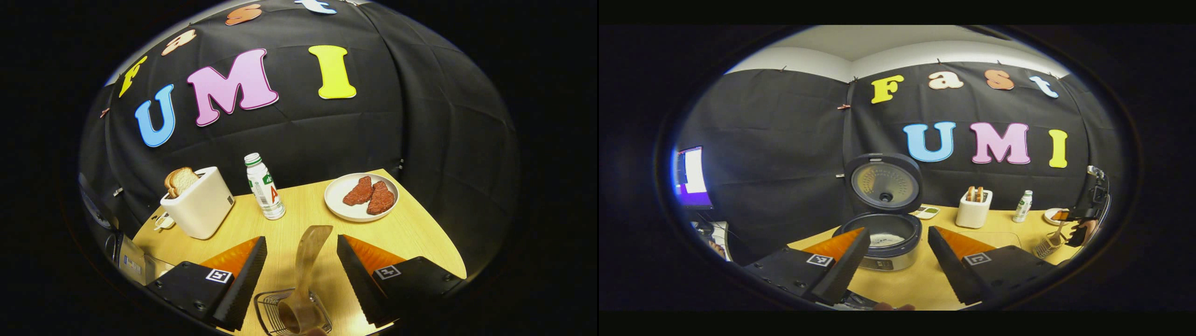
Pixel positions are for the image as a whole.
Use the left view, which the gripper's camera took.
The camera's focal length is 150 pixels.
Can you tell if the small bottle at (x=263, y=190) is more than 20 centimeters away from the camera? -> Yes.
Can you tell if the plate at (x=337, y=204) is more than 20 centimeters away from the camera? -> Yes.
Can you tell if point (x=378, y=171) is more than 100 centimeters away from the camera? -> No.
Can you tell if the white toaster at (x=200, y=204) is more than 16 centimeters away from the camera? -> Yes.
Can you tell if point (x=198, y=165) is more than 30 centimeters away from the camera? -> Yes.
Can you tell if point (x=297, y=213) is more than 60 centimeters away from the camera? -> No.
